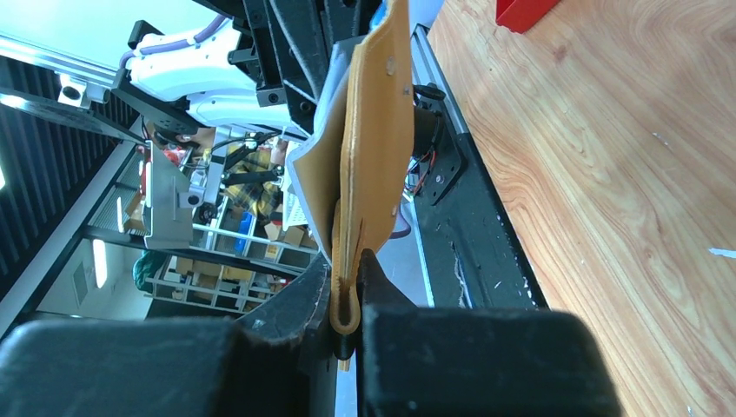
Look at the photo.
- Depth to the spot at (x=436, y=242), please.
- 41.9cm, roughly.
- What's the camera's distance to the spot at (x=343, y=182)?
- The spot at (x=343, y=182) sits about 9.5cm away.
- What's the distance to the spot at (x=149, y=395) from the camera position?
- Somewhere near 3.0cm.
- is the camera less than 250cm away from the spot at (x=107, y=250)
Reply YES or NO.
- NO.
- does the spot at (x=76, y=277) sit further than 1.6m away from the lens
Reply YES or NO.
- YES.
